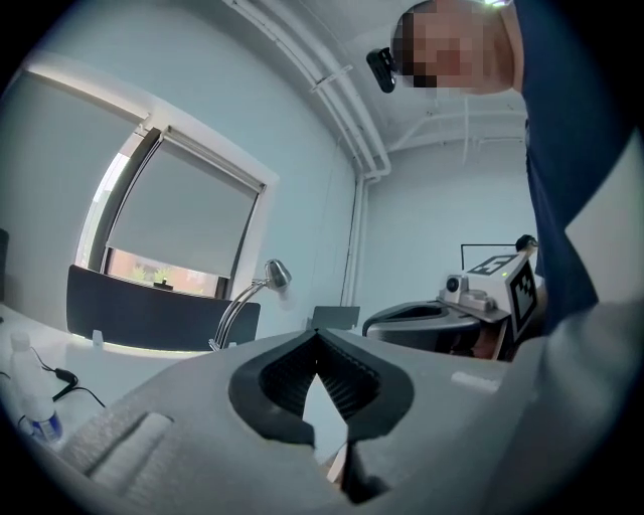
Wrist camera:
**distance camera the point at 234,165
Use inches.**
About 32.2 in.

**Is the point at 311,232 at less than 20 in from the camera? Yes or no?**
No.

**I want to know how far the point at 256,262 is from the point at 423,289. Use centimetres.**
About 165.8 cm.

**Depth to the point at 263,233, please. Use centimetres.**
About 83.2 cm.

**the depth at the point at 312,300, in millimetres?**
About 1186 mm.

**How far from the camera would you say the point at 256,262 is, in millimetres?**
About 791 mm.

